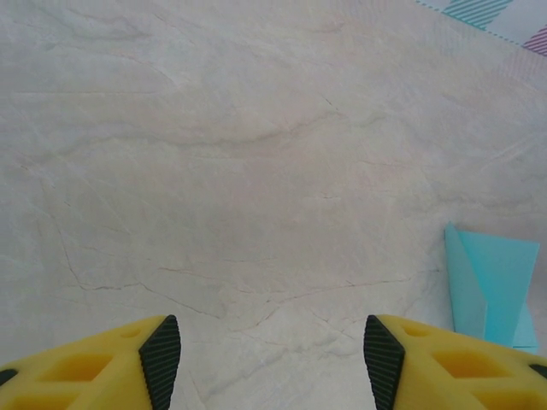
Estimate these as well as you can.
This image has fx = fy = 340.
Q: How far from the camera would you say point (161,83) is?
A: 29.8 cm
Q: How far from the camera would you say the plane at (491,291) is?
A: 31.0 cm
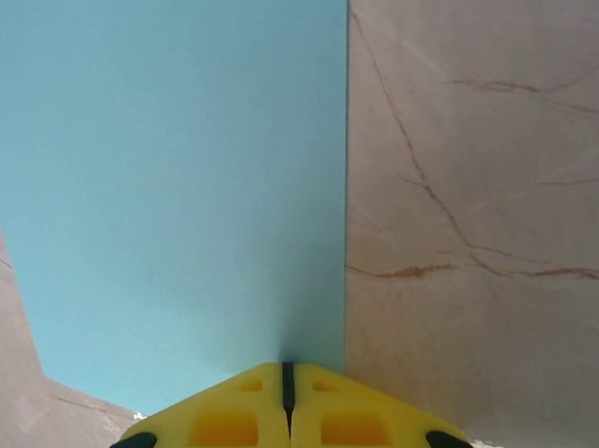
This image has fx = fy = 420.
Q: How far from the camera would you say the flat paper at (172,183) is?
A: 8.5 cm
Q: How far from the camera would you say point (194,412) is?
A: 6.9 cm
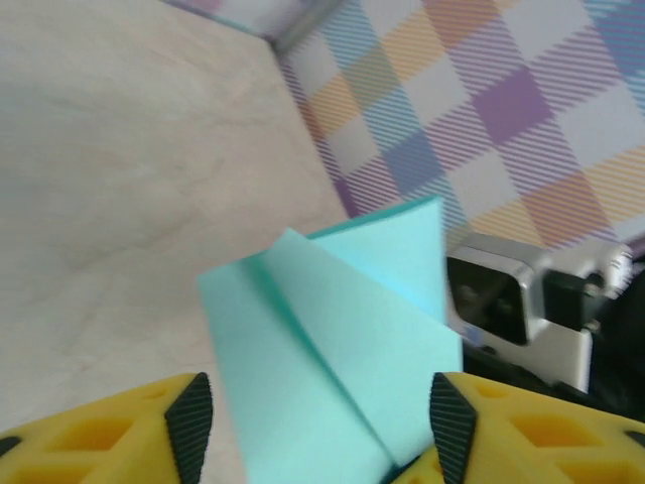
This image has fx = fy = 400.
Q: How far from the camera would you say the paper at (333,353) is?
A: 13.3 cm
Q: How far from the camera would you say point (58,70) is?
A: 38.1 cm
